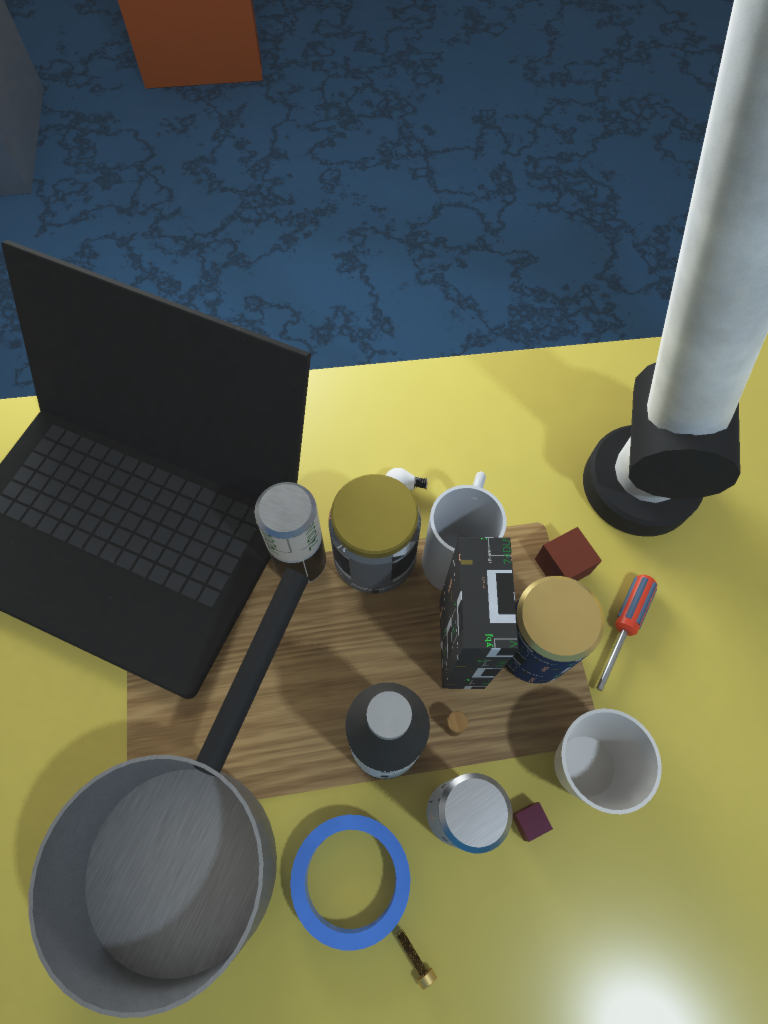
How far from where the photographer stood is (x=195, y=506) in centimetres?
71.0

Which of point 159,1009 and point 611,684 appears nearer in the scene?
point 159,1009

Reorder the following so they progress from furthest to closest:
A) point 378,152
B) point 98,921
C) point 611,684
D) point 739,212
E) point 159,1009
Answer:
point 378,152
point 611,684
point 98,921
point 159,1009
point 739,212

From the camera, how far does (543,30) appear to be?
2121 mm

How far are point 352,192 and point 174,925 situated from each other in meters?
1.75

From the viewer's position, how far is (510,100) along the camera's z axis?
6.512 ft

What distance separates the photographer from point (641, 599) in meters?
0.67

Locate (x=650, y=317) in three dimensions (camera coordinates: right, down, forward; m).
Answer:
(0.654, -0.477, 1.664)

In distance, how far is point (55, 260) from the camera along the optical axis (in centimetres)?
61.7

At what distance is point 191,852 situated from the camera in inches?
23.08

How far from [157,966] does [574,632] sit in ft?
1.43

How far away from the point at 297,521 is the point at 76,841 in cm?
31.7

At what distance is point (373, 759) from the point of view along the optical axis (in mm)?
485

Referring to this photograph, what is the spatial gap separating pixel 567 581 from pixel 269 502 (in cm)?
26.3

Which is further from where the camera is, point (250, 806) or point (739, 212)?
point (250, 806)

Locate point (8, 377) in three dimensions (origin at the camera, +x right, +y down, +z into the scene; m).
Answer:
(-0.869, -0.311, 1.569)

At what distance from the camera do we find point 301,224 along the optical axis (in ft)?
5.82

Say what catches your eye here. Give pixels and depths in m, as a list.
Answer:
- screwdriver (630, 617): 0.657 m
- block (531, 821): 0.583 m
